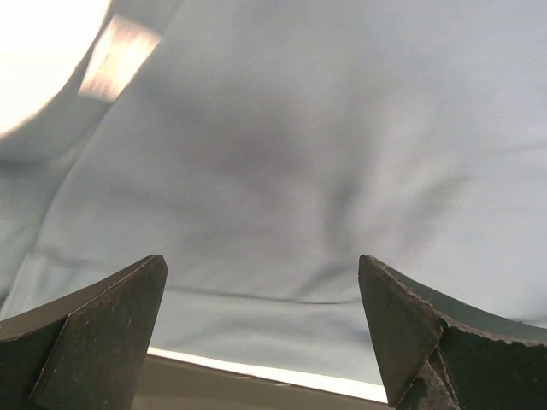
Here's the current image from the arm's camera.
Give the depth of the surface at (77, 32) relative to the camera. 0.146 m
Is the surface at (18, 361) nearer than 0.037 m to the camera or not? no
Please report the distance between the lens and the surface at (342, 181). 0.206 m
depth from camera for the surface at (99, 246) 0.192 m
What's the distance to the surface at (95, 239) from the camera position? 0.190 m
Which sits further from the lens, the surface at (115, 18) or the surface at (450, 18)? the surface at (450, 18)
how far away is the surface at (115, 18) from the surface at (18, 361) 0.143 m
